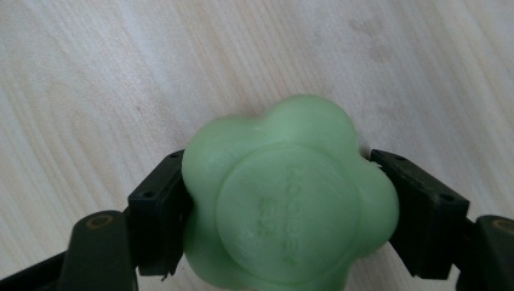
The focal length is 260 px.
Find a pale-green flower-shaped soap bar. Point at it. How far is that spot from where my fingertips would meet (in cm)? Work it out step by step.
Where the fingertips would meet: pixel (277, 160), depth ~ 11.2 cm
Pale-green flower-shaped soap bar: pixel (295, 214), depth ~ 6.2 cm
Ahead = object depth - fingertip depth = 6.2 - 11.2 = -5.0 cm
Right of the fingertips ~ 0.0 cm
Down from the fingertips ~ 1.0 cm
Total distance = sqrt(ahead**2 + right**2 + down**2) = sqrt((-5.0)**2 + 0.0**2 + 1.0**2) = 5.1 cm
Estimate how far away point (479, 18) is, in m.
0.097
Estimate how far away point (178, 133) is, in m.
0.104
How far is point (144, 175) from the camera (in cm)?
10.6
